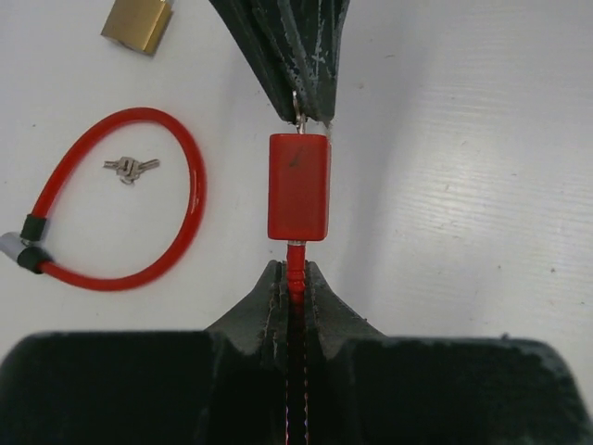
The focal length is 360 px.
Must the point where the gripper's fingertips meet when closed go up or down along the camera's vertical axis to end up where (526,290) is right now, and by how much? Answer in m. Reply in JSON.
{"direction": "down", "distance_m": 0.022}

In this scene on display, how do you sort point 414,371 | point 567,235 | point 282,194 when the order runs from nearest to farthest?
point 414,371, point 282,194, point 567,235

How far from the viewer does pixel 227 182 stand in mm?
309

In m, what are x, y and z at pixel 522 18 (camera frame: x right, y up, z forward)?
(0.150, 0.139, 0.239)

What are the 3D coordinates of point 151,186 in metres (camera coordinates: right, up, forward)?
(-0.136, 0.037, 0.338)

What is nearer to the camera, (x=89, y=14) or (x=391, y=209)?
(x=391, y=209)

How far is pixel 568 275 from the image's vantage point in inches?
8.54

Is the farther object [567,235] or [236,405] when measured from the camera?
[567,235]

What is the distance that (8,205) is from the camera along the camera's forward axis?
0.411m

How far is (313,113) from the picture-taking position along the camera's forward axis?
11.7 cm

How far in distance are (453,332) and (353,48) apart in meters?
0.219

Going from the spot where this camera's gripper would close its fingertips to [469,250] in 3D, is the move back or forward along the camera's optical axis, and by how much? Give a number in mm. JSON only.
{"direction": "forward", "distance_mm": 88}

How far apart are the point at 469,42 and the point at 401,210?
12.6 cm

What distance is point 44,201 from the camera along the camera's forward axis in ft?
1.221

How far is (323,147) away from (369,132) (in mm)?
175

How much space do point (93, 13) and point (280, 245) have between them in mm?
339

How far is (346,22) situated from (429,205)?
0.520 feet

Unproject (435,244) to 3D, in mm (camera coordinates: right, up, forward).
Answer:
(94, -12, 245)

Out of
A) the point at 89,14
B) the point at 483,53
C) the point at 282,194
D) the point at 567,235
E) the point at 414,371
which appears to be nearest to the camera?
the point at 414,371

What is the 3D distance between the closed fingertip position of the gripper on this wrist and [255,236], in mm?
149

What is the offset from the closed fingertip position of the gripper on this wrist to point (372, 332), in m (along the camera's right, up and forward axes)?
(0.017, -0.006, -0.067)

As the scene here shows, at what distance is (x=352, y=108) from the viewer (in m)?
0.275

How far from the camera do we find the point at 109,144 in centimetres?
36.3

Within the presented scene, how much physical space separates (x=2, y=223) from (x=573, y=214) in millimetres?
542

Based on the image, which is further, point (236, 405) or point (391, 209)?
point (391, 209)

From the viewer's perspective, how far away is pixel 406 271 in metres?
0.250

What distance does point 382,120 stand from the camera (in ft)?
0.875
